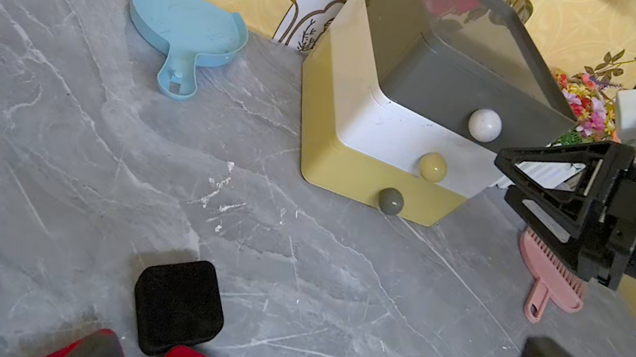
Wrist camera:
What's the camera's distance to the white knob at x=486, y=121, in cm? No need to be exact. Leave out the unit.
39
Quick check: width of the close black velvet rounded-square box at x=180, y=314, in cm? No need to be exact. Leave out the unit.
6
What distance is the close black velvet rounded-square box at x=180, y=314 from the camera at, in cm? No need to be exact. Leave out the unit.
31
